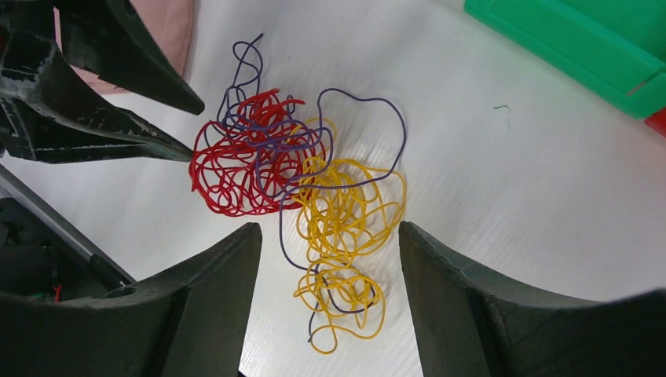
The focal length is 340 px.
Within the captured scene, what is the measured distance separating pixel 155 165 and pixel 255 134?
144 mm

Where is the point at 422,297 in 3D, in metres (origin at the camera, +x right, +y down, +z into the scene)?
(0.030, 0.036, 0.112)

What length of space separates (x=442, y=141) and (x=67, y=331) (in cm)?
23.7

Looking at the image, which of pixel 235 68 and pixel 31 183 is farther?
pixel 31 183

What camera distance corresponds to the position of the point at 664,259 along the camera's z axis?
0.21 metres

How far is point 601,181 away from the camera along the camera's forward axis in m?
0.22

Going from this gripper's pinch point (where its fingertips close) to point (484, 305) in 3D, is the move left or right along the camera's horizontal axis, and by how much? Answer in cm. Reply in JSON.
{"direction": "right", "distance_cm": 3.2}

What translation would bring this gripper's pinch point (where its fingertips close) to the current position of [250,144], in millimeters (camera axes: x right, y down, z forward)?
(-57, -49, 99)

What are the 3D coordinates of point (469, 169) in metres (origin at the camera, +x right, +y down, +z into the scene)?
(0.098, -0.015, 0.241)

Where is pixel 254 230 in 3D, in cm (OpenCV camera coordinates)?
(-3.1, 1.7, 13.8)

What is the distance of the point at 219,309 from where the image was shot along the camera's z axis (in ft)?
0.31

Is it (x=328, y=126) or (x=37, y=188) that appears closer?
(x=328, y=126)

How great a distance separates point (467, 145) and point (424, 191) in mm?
44

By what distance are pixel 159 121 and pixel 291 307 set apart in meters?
0.22

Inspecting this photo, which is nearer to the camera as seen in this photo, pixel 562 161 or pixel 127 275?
pixel 562 161

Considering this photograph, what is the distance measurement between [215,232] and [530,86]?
0.913 ft

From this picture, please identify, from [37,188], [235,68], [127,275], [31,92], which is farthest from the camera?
[37,188]

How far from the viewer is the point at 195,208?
1.048 ft

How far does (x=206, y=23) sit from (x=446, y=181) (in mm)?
250

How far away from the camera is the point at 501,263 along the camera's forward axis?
0.24 meters

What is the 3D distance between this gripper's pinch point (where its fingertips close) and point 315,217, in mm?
115

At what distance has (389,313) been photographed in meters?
0.27

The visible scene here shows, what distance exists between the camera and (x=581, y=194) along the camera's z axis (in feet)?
0.72

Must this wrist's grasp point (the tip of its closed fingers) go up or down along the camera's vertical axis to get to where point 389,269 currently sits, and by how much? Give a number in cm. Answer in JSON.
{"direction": "down", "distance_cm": 4.5}

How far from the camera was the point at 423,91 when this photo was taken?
0.25m

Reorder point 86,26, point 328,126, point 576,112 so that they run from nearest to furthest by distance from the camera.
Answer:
point 86,26 → point 576,112 → point 328,126

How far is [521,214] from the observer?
9.13 inches
